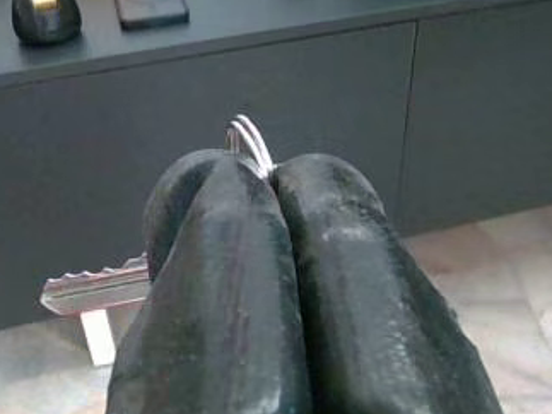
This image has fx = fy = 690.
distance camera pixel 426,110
About 0.843 m.
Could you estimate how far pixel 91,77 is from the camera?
About 0.679 m.
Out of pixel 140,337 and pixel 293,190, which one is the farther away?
Pixel 293,190.
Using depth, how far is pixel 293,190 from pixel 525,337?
About 1.098 m.
